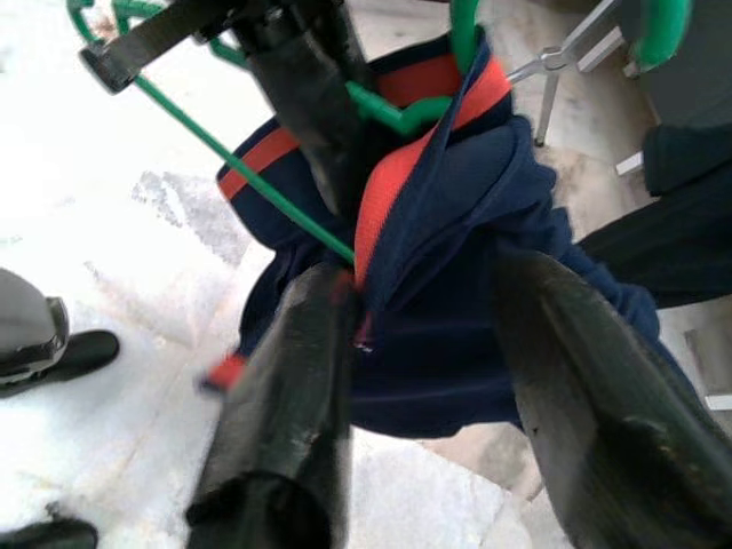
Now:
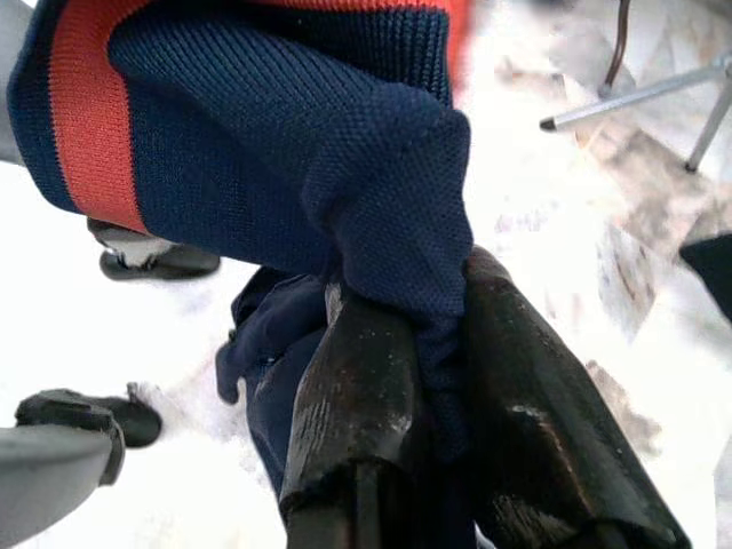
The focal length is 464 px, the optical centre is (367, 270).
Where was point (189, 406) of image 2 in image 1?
[124, 504]
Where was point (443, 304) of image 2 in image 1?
moved
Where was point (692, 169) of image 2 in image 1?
[541, 144]
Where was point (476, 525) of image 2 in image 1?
on the gripper
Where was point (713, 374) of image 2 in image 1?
hidden
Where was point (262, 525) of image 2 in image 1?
out of view
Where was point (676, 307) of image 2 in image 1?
hidden
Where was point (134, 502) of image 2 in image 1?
out of view
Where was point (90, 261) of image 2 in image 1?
out of view
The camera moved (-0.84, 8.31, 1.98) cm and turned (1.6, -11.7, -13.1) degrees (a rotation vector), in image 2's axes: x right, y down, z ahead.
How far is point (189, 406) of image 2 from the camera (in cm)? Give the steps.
Same point in image 1: (124, 504)
Lens distortion: small
Corrected for the turn = (124, 504) rotated by (-1.6, 11.7, 13.1) degrees = (189, 452)
Shift in y = 452 - 406 = 46 px
Pixels from centre = 452 - 270 = 182 px
Depth = (focal length × move down - pixels from centre × move ahead) / shift = (464 × 8.31 - 182 × 1.98) / 46 = (3855.84 - 360.36) / 46 = 3495.48 / 46 = 76.0 cm
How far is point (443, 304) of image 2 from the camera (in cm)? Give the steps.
Same point in image 1: it moved, so can't triangulate
Depth ≈ 6.5 cm
